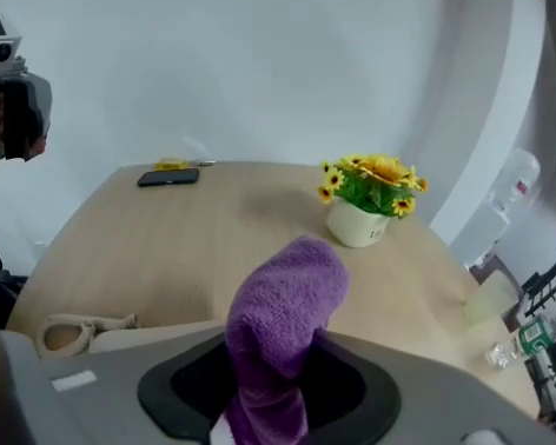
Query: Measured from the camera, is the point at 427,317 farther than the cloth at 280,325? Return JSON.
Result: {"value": true}
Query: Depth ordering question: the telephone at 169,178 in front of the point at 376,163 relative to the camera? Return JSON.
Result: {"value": false}
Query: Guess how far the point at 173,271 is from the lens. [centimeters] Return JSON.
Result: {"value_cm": 23.5}
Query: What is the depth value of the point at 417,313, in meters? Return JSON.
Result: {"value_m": 0.237}
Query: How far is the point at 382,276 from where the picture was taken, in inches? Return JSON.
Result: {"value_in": 11.6}
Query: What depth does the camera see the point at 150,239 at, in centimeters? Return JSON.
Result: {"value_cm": 27.4}
